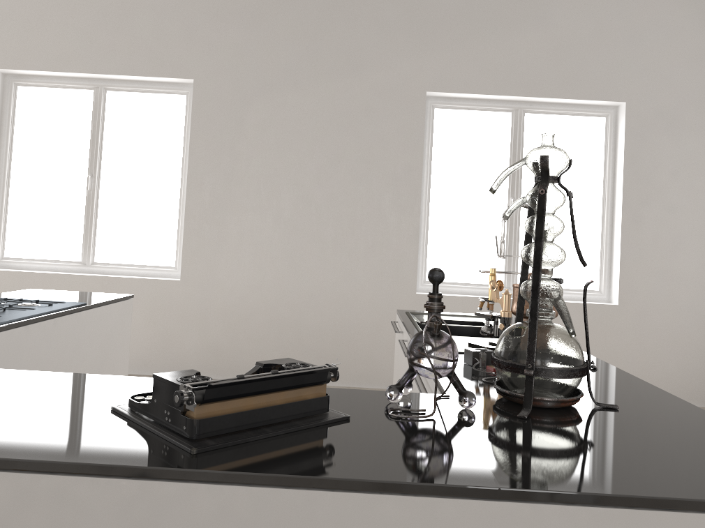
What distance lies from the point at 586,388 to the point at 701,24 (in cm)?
497

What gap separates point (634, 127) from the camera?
5308 millimetres

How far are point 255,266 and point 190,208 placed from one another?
0.76 m

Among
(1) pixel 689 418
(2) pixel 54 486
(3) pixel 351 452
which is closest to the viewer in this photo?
(2) pixel 54 486

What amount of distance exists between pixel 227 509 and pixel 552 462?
21.6 inches

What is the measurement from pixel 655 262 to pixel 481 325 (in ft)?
9.74

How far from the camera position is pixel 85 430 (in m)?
1.13

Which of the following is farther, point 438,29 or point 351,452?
point 438,29

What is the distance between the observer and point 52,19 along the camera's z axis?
531cm

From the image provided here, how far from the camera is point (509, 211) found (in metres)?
1.57

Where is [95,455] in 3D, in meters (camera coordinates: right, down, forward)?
(-0.41, 0.30, 1.01)

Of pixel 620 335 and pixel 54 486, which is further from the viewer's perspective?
pixel 620 335

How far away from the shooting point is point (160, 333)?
541 centimetres

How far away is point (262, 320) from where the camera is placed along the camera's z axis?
540 cm

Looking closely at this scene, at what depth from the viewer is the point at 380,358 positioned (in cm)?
540

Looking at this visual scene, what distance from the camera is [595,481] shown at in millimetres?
1017

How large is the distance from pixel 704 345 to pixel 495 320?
4.05 meters

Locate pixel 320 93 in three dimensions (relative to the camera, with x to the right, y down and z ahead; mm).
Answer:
(-285, -1494, 5318)

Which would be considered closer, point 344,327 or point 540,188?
point 540,188

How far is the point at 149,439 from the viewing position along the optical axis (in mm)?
1094

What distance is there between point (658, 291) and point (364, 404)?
15.5 ft

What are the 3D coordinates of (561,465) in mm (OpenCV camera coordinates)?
(356, 342, 1082)

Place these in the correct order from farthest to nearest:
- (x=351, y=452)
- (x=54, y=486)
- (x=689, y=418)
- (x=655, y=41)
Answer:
1. (x=655, y=41)
2. (x=689, y=418)
3. (x=351, y=452)
4. (x=54, y=486)
